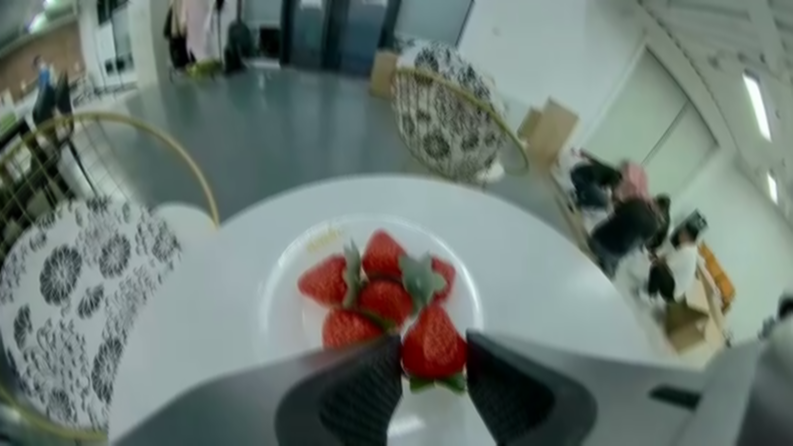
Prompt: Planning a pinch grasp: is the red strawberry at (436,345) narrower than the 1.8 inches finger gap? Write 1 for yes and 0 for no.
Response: 1

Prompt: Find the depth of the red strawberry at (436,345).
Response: About 3.6 inches

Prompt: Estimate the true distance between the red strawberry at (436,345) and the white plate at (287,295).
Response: About 4.1 inches

